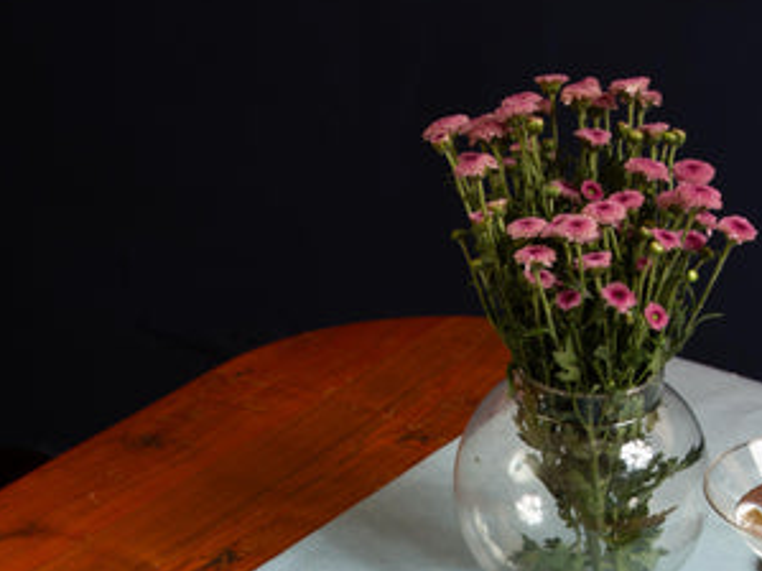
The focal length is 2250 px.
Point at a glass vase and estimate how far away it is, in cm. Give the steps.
Position in the image: (579, 490)
Edge pixels: (454, 495), (699, 485)
Apparent size = √((699 - 454)² + (495 - 485)²) = 245 px
Real size ≈ 17.4 cm
Depth = focal length × real size / apparent size = 2250 × 17.4 / 245 = 159.8 cm
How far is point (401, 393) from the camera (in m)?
2.023
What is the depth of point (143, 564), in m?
1.729
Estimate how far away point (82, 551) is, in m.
1.749
